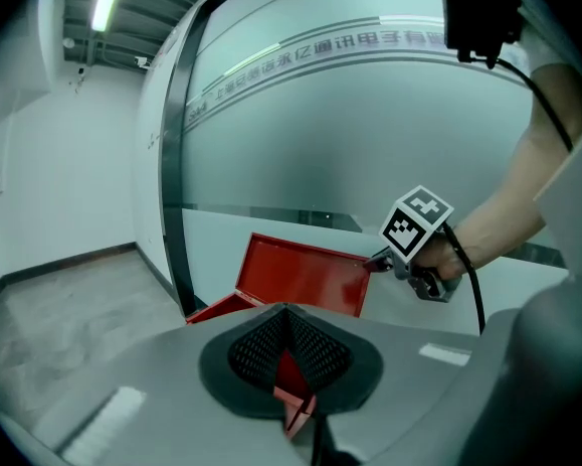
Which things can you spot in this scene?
I can see a red case, a table, a person's arm, a cube with black-and-white markers, cables, a frosted glass wall with writing, a white wall and a grey floor.
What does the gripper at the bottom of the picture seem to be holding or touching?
Possibly a small red object between its jaws.
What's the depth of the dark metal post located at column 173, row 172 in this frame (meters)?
0.669
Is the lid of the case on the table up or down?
The lid is up, so the case is open.
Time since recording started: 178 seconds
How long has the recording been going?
178 seconds
